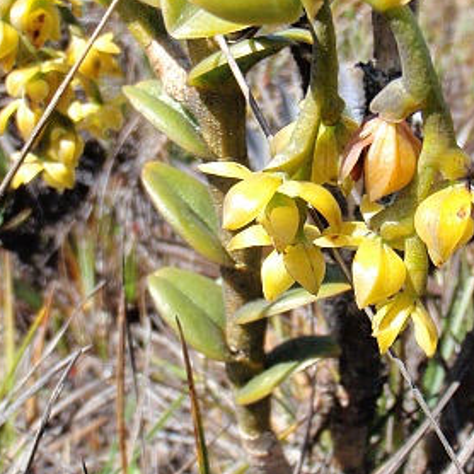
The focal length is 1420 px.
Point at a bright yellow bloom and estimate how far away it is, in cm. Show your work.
Pixel: (277, 224)
Edge pixels: (232, 162), (319, 285)
Size in pixels = √((319 − 232)² + (285 − 162)²) = 151 px
Actual size ≈ 3.0 cm
Distance = focal length × actual size / size in pixels = 1420 × 3.0 / 151 = 28.2 cm
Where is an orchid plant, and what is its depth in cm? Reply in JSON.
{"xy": [227, 28], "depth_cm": 29.1}
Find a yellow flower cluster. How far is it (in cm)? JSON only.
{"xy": [372, 236], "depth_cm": 28.8}
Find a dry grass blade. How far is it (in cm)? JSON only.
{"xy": [202, 461], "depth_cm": 32.4}
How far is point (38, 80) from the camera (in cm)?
38.6
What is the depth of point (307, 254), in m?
0.288
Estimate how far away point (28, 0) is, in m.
0.378
